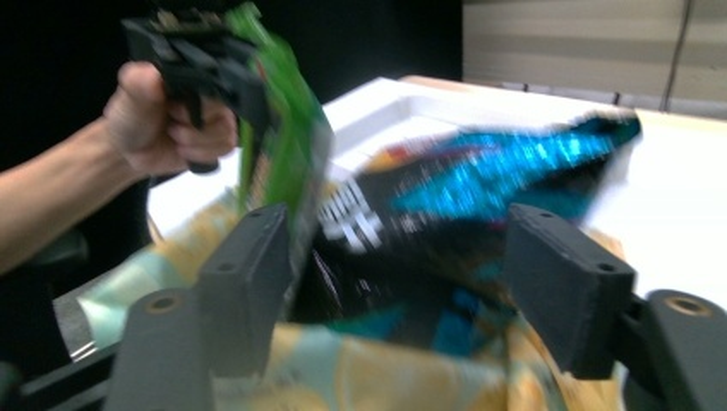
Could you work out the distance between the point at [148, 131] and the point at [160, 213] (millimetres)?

284 millimetres

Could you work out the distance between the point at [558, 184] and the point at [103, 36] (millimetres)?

1081 millimetres

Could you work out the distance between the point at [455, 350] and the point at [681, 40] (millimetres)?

1533 millimetres

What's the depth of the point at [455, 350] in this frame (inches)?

6.1 inches

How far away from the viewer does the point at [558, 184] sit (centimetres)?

12.6 centimetres

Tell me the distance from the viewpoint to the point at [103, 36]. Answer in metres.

0.872 metres

